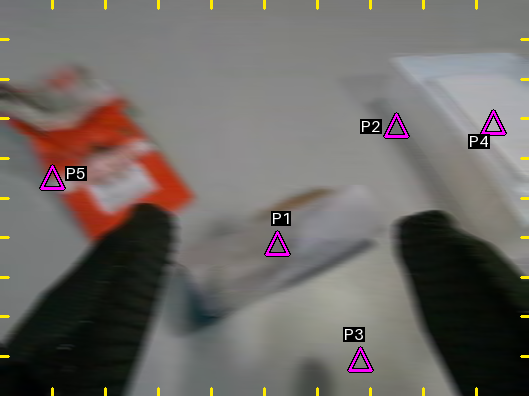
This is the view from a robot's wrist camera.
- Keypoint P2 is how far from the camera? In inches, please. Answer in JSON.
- {"result_in": 9.2}
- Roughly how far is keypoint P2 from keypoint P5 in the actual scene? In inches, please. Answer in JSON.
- {"result_in": 8.4}
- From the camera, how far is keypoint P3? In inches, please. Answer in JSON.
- {"result_in": 5.4}
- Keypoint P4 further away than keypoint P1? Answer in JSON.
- {"result": true}
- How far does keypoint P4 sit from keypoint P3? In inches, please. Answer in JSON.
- {"result_in": 6.0}
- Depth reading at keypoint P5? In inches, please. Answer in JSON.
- {"result_in": 6.5}
